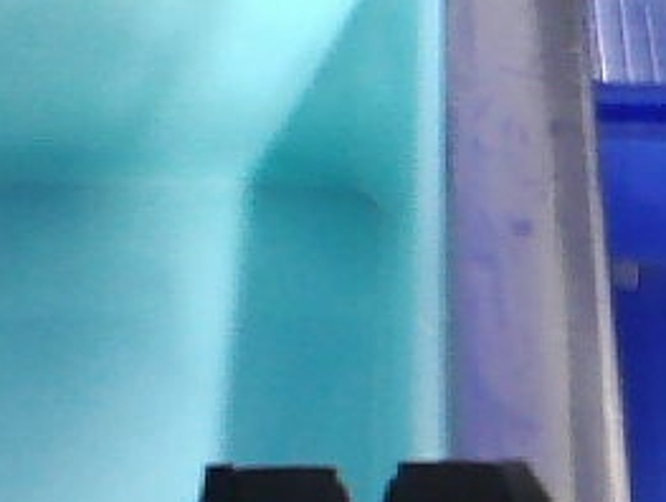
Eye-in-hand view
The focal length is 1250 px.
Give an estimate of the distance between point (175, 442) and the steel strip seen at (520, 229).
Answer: Approx. 9.3 cm.
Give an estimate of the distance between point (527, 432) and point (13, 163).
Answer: Approx. 14.0 cm.
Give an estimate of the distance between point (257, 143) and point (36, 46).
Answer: Approx. 5.7 cm.
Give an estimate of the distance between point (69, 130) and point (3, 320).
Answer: Approx. 4.7 cm.
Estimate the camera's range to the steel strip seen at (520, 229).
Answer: Approx. 29.2 cm.
